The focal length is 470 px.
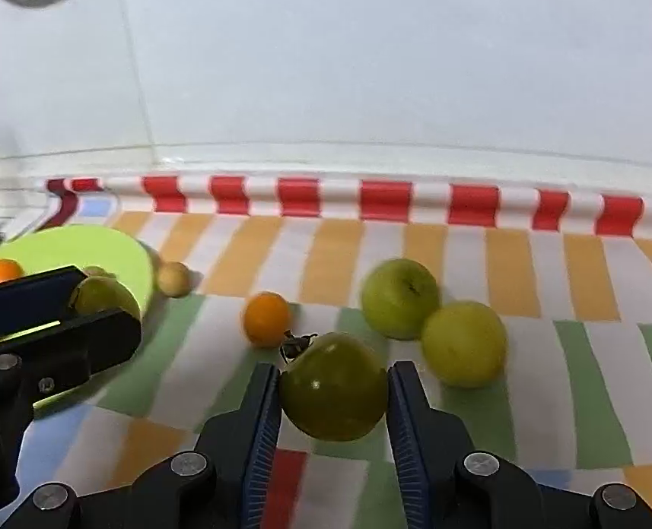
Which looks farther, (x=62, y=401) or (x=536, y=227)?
(x=536, y=227)

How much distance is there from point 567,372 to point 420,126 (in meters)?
0.228

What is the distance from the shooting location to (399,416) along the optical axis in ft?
0.327

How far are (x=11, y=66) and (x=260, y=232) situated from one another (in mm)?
348

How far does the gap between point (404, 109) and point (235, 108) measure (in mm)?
148

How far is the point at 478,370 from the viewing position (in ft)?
0.782

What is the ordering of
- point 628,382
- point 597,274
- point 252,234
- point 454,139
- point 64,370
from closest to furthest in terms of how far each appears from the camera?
point 64,370 → point 628,382 → point 597,274 → point 454,139 → point 252,234

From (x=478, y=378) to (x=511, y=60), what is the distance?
0.245m

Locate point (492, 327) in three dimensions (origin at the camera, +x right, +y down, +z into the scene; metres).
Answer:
(0.091, 0.035, 0.243)

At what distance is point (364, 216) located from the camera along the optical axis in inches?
16.05

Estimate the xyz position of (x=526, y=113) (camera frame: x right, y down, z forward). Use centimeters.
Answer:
(16.4, -12.3, 34.7)

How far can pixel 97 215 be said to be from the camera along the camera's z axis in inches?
18.02

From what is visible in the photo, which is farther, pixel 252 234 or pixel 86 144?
pixel 86 144

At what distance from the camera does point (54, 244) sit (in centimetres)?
38.7

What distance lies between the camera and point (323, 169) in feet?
1.324

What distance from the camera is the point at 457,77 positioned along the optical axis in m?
0.341

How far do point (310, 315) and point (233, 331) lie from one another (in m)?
0.053

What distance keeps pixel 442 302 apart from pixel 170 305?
0.195 metres

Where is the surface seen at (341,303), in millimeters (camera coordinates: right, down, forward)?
(11, 28, 329)

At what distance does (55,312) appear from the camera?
14.6 centimetres

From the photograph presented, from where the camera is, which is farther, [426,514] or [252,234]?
[252,234]

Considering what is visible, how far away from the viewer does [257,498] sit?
8.3 cm

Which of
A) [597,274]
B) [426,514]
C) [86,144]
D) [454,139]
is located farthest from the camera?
[86,144]
